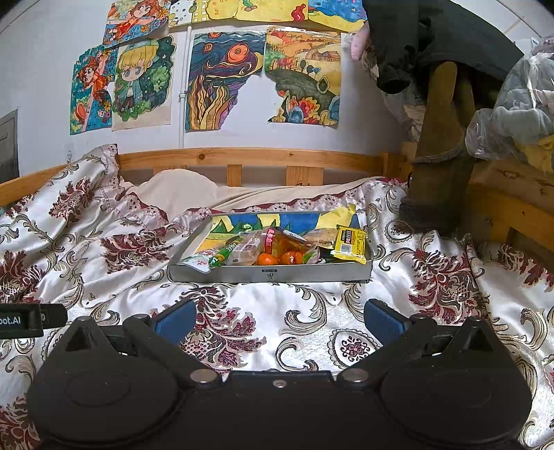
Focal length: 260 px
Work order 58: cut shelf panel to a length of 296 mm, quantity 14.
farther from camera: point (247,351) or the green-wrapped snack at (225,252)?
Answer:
The green-wrapped snack at (225,252) is deeper.
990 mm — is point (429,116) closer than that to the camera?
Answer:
yes
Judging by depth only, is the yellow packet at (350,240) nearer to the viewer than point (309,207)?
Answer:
yes
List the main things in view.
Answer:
Gripper, tray of packets, patterned cloth, wooden rail, paintings, dark clothing
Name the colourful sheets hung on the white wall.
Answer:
Paintings or drawings
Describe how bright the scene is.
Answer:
Bright and evenly lit
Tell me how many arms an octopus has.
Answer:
An octopus has eight arms.
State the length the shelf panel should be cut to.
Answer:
The shelf panel should be cut to 296 mm.
